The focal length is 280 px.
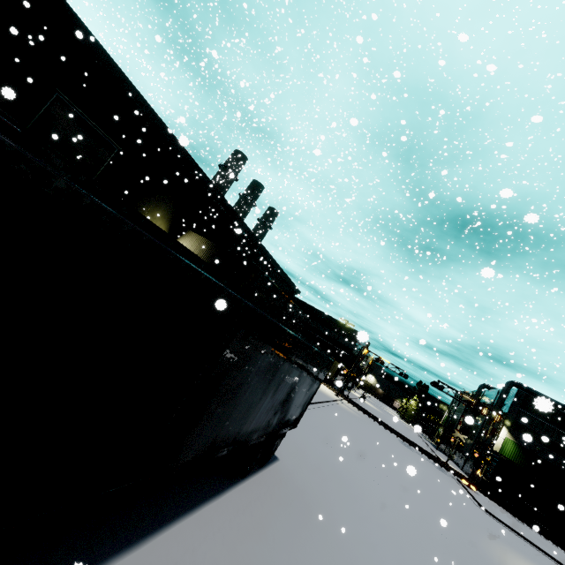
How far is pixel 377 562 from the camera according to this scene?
25.0ft

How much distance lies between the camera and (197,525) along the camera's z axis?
5254mm

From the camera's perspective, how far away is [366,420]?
35875 mm

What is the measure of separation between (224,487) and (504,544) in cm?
2257

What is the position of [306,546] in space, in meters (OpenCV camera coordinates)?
(0.56, 6.09, 6.51)

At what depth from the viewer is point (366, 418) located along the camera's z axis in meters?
38.7

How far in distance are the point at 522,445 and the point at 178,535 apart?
53.2 meters

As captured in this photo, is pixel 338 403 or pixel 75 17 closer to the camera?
pixel 75 17

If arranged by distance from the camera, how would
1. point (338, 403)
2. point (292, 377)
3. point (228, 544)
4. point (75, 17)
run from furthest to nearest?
point (338, 403), point (75, 17), point (292, 377), point (228, 544)

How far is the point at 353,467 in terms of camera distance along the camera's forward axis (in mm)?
14305

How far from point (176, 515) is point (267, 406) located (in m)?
2.51

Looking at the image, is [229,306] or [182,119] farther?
[182,119]

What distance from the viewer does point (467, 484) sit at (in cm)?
3200

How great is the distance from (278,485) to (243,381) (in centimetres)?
551

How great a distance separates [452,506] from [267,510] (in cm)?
1984

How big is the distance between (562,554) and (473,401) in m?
14.6

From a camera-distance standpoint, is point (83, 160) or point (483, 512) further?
point (483, 512)

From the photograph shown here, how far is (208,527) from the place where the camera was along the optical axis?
17.6 ft

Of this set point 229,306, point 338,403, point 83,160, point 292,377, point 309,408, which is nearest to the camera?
point 229,306

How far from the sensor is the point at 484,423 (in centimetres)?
4800

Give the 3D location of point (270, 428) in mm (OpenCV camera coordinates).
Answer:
(-319, 3915, 7570)

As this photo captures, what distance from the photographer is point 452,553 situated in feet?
37.3

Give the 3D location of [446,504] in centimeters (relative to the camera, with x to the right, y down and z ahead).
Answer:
(1087, 1474, 1875)
